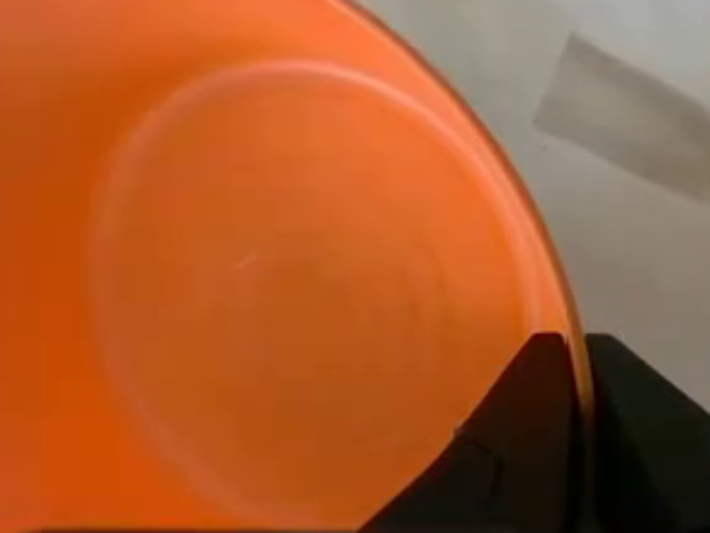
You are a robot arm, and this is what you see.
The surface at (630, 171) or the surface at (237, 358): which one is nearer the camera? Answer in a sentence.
Measured from the camera, the closer of the surface at (630, 171) and the surface at (237, 358) is the surface at (237, 358).

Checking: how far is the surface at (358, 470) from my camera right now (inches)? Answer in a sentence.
The range from the camera to the surface at (358, 470) is 5.6in.

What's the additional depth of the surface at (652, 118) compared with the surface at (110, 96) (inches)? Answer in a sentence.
How much farther the surface at (652, 118) is than the surface at (110, 96) from the camera: 3.4in.

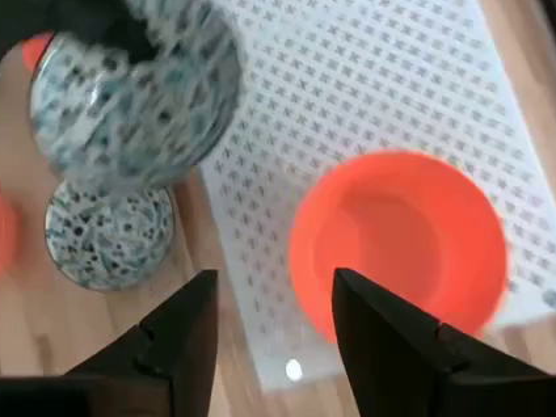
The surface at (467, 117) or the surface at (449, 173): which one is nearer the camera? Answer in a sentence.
Measured from the camera, the closer of the surface at (467, 117) and the surface at (449, 173) is the surface at (449, 173).

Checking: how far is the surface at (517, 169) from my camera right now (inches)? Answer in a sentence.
The range from the camera to the surface at (517, 169) is 11.7in.

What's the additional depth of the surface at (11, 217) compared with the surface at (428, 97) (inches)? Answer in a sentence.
How much farther the surface at (11, 217) is than the surface at (428, 97) from the camera: 3.9in.

